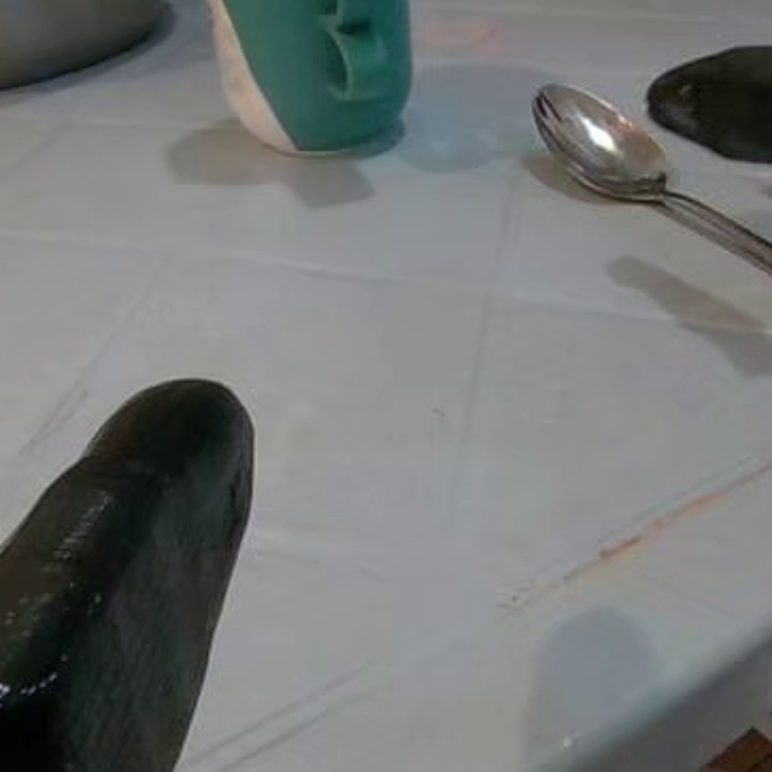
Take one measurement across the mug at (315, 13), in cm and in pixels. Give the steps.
Physical span ≈ 7.1 cm
Endpoints: (212, 19), (409, 8)
Apparent span = sqrt((409 - 212)^2 + (19 - 8)^2) = 197 px
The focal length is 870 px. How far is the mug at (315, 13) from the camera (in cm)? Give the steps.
Depth = focal length * physical span / apparent span = 870 * 7.1 / 197 = 31.4 cm
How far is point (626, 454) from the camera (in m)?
0.202
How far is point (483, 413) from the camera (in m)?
0.214
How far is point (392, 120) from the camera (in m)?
0.340
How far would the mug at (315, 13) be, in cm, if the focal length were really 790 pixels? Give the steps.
Depth = focal length * physical span / apparent span = 790 * 7.1 / 197 = 28.5 cm
